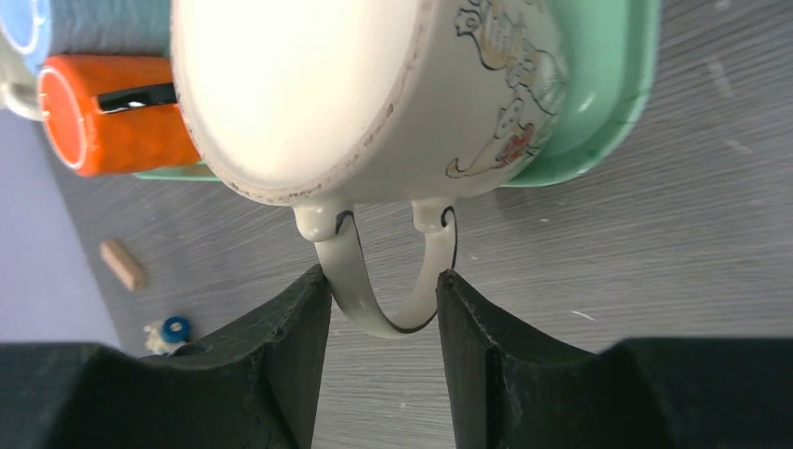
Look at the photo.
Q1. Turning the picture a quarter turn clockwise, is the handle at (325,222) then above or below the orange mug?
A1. Below.

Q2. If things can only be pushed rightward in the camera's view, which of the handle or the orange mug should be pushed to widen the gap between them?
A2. The handle.

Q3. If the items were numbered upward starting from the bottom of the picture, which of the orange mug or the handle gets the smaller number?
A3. The handle.

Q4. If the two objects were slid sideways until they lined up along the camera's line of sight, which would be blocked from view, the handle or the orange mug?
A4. The orange mug.

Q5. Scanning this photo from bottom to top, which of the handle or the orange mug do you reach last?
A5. The orange mug.

